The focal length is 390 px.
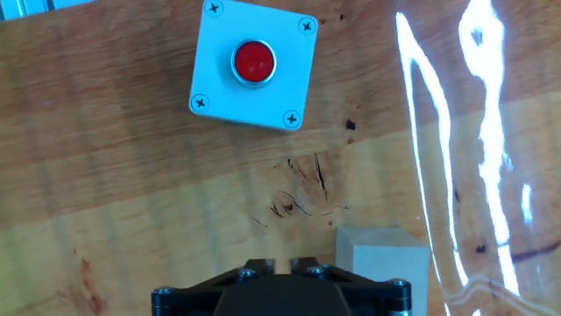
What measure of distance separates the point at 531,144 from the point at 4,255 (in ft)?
1.544

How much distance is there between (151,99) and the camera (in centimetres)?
33.1

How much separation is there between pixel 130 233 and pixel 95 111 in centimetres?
10.6

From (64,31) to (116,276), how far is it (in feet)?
0.677

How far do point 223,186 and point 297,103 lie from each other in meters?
0.119

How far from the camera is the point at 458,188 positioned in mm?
360

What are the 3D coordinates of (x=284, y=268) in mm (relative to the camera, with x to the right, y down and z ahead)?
(0, 93, 352)

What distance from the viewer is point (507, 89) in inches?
14.08

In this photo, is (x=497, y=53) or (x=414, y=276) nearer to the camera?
(x=414, y=276)

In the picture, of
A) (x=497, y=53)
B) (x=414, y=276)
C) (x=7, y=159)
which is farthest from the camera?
(x=497, y=53)

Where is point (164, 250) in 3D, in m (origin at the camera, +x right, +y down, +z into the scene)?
(-0.103, 0.075, 0.342)

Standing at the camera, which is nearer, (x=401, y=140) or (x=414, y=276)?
(x=414, y=276)

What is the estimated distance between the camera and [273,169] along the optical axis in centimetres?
34.5

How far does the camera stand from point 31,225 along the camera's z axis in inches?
12.98

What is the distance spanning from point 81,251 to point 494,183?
368mm

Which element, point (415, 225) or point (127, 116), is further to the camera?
point (415, 225)

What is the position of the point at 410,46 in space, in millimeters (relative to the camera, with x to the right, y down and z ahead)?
(111, -103, 347)

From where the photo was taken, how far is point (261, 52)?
0.241 m

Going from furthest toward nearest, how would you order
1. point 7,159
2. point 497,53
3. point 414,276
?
point 497,53 > point 7,159 > point 414,276

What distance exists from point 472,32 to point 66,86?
1.147 feet

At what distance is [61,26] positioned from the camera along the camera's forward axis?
1.052ft

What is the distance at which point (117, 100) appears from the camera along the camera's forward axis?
329 millimetres

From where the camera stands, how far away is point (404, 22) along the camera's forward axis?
13.59 inches
